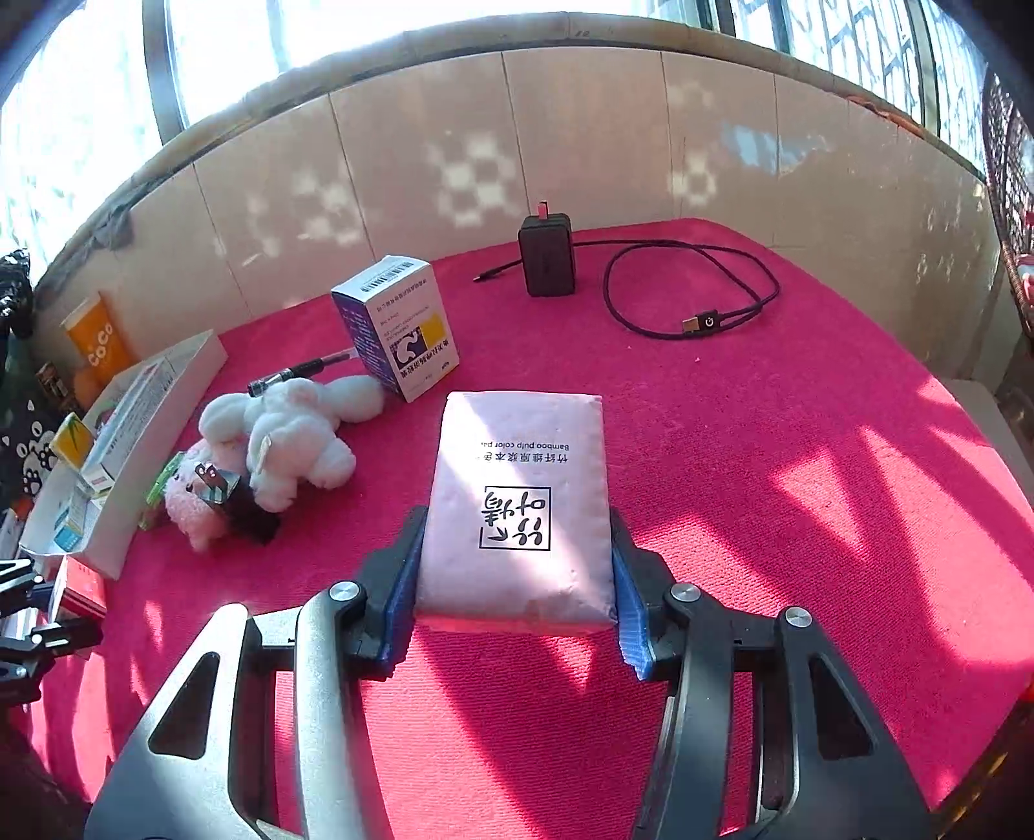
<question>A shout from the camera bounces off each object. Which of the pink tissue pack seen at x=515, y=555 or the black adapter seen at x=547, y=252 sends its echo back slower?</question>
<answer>The black adapter</answer>
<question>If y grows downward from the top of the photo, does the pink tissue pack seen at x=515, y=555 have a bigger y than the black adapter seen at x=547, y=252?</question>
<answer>Yes</answer>
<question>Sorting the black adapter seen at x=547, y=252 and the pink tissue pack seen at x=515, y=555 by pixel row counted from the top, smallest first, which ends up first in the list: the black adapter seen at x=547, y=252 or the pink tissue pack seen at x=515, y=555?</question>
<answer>The black adapter</answer>
